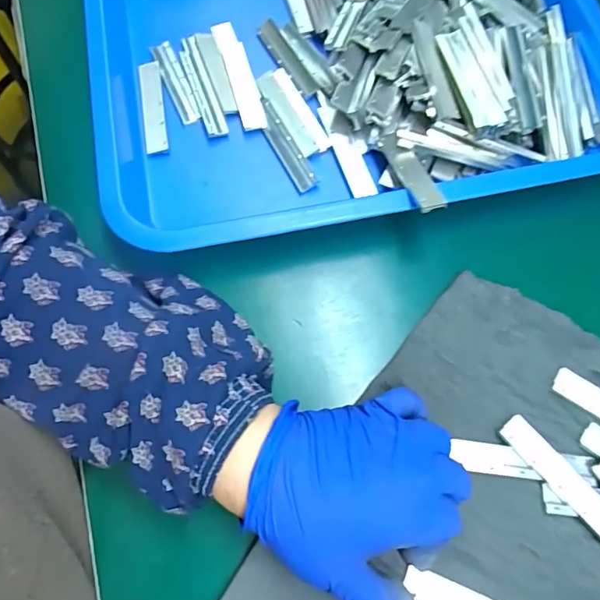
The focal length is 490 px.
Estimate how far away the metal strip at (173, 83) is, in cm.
38.2
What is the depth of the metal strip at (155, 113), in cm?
37.0
